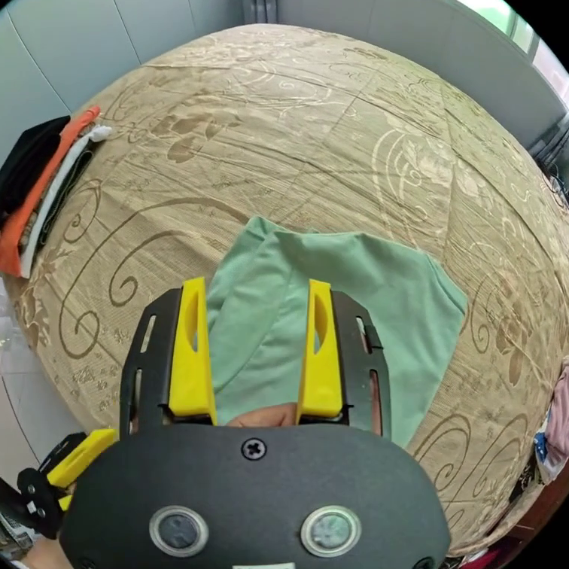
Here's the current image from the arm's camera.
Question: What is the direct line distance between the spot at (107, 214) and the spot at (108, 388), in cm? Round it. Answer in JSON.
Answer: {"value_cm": 29}

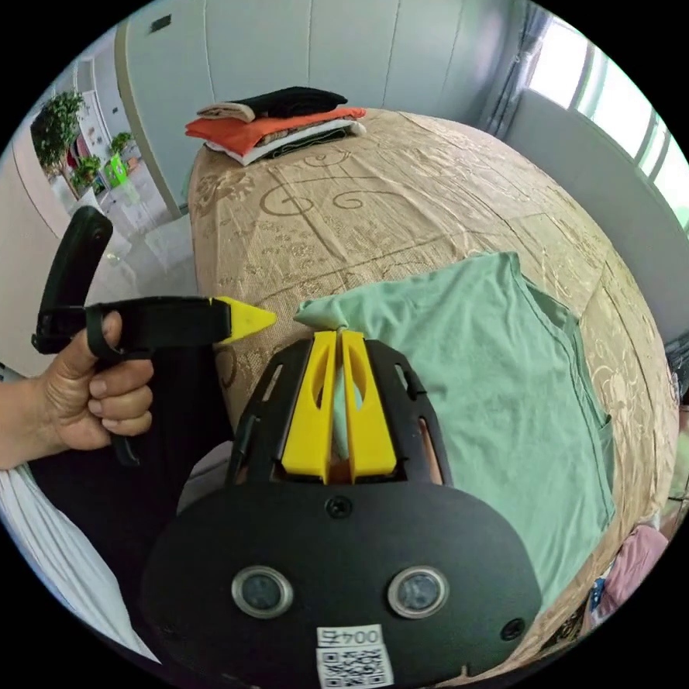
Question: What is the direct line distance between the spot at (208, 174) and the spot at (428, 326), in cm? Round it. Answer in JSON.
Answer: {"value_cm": 60}

